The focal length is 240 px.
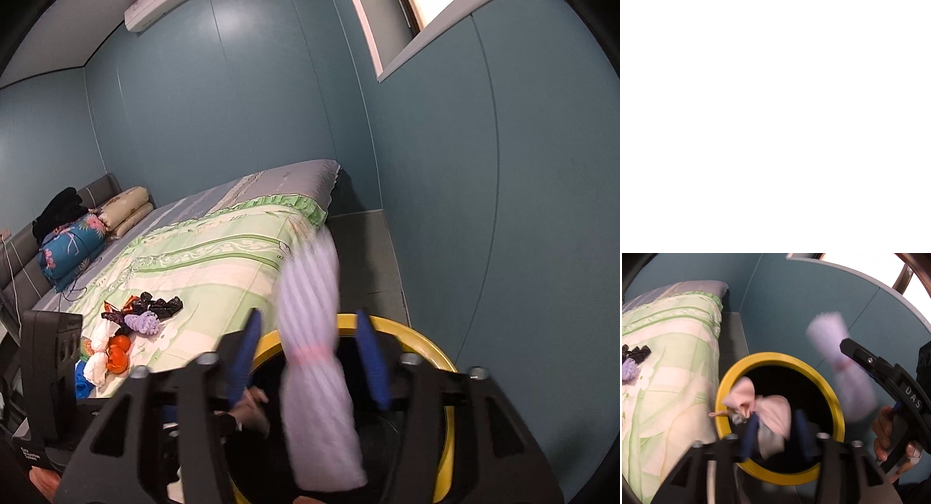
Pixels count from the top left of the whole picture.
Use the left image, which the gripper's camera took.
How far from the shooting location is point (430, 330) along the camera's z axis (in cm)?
51.7

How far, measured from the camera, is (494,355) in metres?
0.185

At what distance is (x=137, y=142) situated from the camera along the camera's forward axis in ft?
5.476

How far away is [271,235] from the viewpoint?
0.607 meters

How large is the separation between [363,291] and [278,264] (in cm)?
64.8

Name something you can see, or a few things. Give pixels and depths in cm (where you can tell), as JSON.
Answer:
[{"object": "teal wall", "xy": [485, 232], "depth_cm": 21.2}, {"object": "green floral quilt", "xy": [217, 263], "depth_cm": 51.8}, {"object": "lavender foam-net roll", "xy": [314, 349]}]

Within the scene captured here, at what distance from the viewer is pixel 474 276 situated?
25.3cm

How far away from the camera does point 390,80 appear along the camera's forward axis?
1.620 ft

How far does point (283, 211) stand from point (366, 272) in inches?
24.66

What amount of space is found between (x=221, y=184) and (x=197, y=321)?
169.4cm

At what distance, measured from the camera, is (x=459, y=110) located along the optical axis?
198 millimetres

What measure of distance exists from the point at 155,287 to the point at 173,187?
1.729m

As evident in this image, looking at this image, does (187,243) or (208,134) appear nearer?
(187,243)

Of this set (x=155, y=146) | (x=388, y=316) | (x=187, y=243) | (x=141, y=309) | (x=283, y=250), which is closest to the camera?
(x=141, y=309)

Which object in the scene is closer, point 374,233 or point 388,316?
point 388,316

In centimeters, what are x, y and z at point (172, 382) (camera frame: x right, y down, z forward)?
(-4.7, 4.5, 6.3)

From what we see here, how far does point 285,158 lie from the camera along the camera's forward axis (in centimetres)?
164.2

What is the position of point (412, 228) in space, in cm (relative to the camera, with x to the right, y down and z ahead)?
(31.8, -7.3, 69.1)
